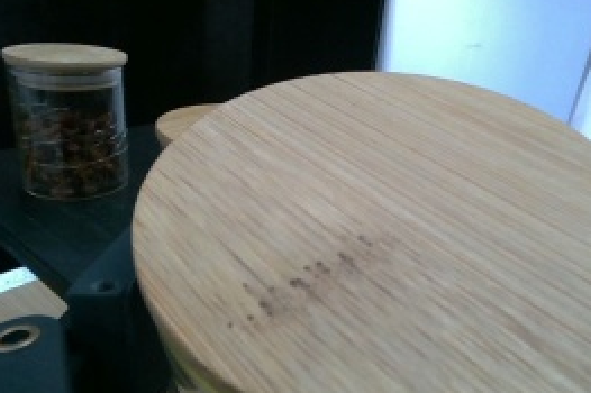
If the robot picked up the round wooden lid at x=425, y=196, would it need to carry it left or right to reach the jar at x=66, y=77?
left

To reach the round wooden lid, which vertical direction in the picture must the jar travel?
down

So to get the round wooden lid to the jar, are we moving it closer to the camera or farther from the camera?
farther

